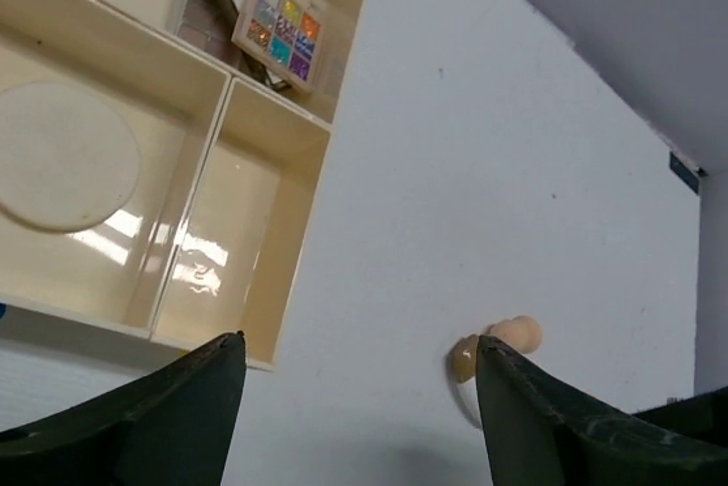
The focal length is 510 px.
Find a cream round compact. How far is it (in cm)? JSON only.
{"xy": [54, 154], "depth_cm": 30.1}
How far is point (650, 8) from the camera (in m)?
0.622
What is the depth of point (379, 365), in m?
0.440
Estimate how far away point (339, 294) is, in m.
0.425
